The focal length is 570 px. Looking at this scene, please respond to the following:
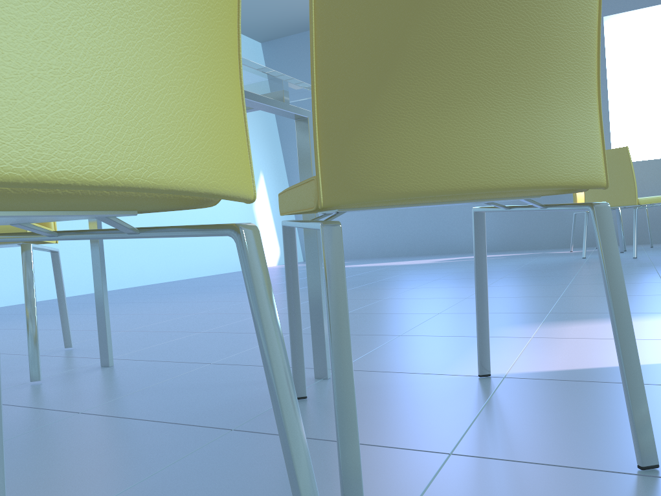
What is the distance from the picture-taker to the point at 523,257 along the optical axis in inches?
174

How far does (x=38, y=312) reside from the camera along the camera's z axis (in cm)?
299

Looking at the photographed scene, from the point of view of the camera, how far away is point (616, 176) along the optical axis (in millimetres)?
3660

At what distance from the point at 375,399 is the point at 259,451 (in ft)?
0.90

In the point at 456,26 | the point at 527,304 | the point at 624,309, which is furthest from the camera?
the point at 527,304

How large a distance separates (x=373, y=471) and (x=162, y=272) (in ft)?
13.6

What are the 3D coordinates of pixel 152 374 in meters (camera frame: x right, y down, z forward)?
(-0.42, 0.30, 1.35)

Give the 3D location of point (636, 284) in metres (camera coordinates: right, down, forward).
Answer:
(1.24, 0.15, 2.32)

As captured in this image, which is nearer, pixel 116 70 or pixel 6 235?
pixel 116 70

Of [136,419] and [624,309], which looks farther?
[136,419]

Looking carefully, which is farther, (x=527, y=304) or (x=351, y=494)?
(x=527, y=304)

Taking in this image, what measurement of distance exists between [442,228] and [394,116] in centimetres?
514

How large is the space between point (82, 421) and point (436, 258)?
4406 millimetres

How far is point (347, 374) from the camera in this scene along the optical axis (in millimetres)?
626

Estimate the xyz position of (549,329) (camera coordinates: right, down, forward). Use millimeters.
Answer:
(582, 218, 1527)

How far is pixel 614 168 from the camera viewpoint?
144 inches

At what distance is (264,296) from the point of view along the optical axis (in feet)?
1.45

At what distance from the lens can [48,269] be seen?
376 centimetres

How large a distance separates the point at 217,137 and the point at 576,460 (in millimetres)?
593

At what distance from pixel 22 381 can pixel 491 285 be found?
1.99m

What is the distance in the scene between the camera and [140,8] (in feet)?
1.11

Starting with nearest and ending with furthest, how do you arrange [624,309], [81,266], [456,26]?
[456,26] < [624,309] < [81,266]

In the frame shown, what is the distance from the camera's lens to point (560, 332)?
148 cm
